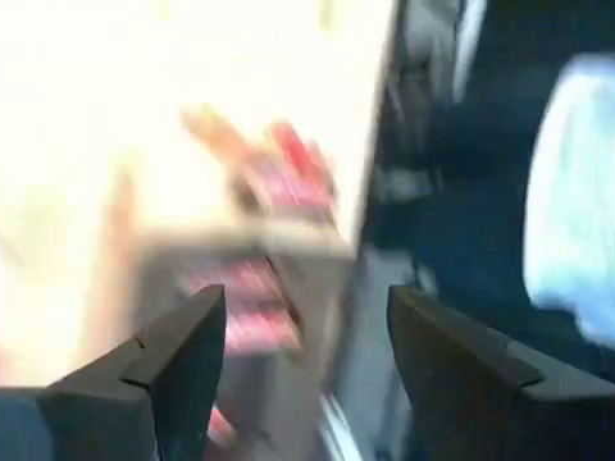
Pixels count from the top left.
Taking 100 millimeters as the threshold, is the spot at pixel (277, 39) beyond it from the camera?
Yes

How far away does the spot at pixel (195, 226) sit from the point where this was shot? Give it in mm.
The camera is 276 millimeters from the spot at pixel (195, 226).

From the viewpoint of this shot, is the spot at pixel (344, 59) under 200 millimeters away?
No

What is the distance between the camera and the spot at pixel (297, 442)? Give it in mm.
It's about 367 millimeters away.

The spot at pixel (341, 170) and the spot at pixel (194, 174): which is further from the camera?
The spot at pixel (341, 170), I'd say.

